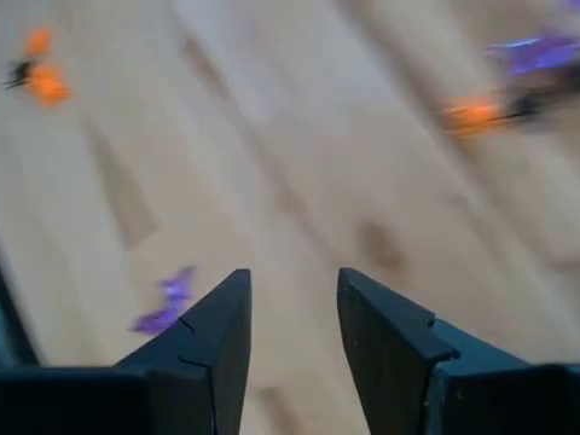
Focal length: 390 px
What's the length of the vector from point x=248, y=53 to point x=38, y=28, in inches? 7.5 in
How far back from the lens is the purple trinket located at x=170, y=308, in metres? 0.262 m
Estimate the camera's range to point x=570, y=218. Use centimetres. 22.1 cm
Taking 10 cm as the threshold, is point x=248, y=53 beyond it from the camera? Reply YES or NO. YES
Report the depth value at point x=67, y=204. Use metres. 0.288 m
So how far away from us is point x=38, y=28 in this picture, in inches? 12.3 in
